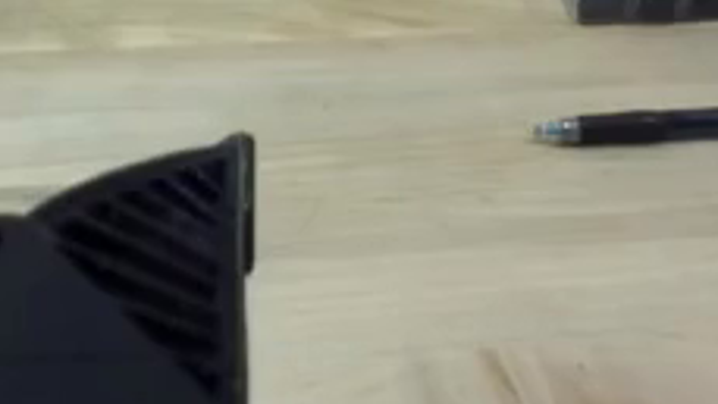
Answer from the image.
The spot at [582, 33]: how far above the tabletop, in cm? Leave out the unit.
0.0
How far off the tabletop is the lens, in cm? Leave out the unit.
29.6
